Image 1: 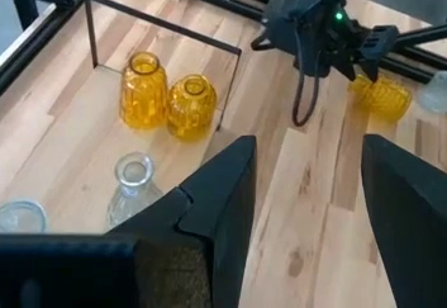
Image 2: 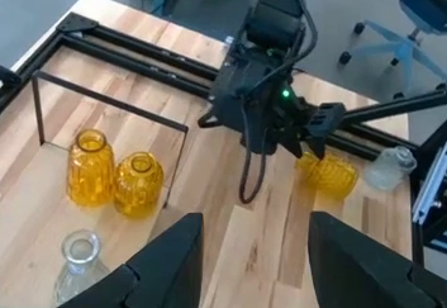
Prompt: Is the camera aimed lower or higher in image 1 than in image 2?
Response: lower

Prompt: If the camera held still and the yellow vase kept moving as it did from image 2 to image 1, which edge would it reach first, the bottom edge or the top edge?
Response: the top edge

